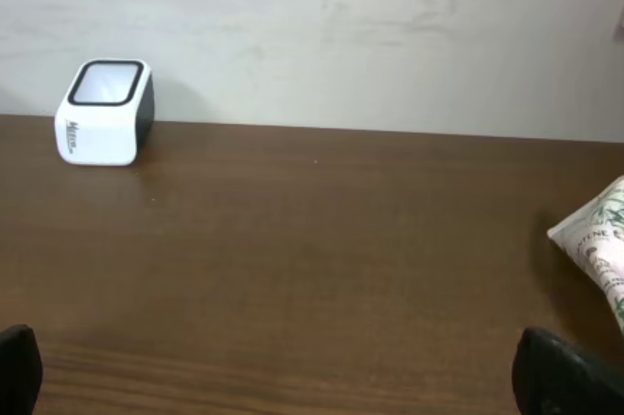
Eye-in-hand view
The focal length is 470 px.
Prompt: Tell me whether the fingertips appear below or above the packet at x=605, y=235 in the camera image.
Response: In the camera image, the fingertips are below the packet at x=605, y=235.

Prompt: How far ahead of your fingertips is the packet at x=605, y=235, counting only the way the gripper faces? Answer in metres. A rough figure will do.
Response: Looking down the gripper's axis, the fingertips are behind the packet at x=605, y=235 by 0.22 metres.

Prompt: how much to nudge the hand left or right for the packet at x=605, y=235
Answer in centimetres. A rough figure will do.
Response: The left/right displacement of the packet at x=605, y=235 relative to the tool tip is 24 centimetres right.

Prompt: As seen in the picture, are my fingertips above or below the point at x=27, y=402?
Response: The fingertips appear above the point at x=27, y=402 in the picture.

